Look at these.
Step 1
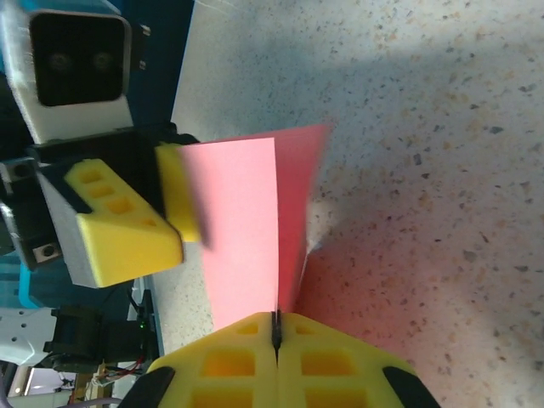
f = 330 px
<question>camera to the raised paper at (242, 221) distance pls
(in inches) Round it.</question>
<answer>5</answer>
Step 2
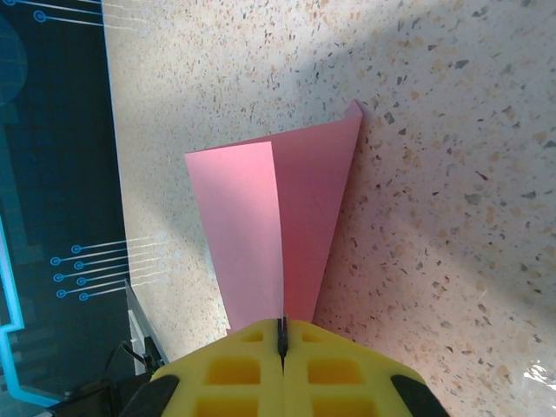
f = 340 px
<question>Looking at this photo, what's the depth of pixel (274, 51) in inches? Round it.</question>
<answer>7</answer>
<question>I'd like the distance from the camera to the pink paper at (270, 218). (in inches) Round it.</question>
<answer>5</answer>
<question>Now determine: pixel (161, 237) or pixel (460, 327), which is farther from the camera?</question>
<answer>pixel (161, 237)</answer>
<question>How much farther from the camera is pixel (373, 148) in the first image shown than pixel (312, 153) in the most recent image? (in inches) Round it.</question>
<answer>1</answer>
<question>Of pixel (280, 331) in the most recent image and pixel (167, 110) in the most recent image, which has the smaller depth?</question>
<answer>pixel (280, 331) in the most recent image</answer>
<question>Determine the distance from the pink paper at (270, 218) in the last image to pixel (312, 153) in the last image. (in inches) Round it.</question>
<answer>1</answer>
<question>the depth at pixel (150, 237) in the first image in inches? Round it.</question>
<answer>5</answer>
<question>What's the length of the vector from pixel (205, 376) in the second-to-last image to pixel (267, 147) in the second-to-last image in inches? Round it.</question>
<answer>3</answer>
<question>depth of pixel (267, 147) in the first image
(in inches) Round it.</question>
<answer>4</answer>
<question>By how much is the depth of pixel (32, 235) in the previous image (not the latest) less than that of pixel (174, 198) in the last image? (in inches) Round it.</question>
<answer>8</answer>
